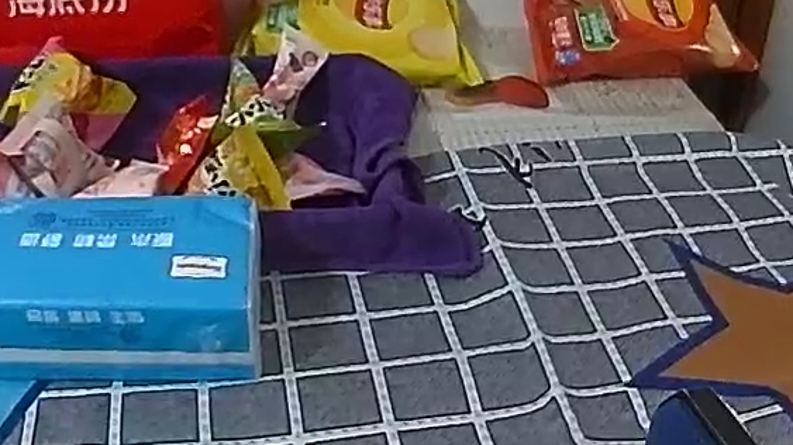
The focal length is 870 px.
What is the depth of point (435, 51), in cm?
65.8
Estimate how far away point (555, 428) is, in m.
0.370
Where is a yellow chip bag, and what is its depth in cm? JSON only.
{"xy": [409, 28], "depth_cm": 67.2}
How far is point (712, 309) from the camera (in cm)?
43.0
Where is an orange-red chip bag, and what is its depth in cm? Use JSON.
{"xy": [612, 21], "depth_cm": 67.4}
